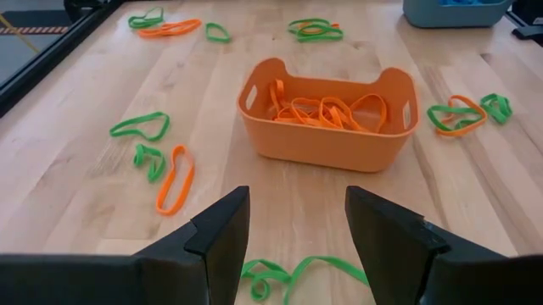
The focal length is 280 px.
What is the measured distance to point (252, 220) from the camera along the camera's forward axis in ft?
0.762

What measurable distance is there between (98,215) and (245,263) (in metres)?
0.142

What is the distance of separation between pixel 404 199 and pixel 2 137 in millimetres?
441

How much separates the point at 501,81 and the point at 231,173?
351 millimetres

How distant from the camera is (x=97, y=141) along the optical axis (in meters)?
0.305

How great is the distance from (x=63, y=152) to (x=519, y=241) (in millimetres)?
433

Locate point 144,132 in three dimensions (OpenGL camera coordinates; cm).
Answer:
(-14.6, 2.6, -31.1)

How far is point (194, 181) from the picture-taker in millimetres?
262

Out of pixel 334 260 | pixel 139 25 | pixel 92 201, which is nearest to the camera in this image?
pixel 334 260

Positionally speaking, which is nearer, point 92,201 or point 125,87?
point 92,201

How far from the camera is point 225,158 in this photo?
28.1 centimetres

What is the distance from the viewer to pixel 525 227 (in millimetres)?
215

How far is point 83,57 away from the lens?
1.431ft

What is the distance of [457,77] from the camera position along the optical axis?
1.149 feet

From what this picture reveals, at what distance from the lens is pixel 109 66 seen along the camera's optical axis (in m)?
0.412

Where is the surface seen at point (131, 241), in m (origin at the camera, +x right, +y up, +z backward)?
(-0.117, -0.071, -0.225)

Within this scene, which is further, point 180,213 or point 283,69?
point 283,69
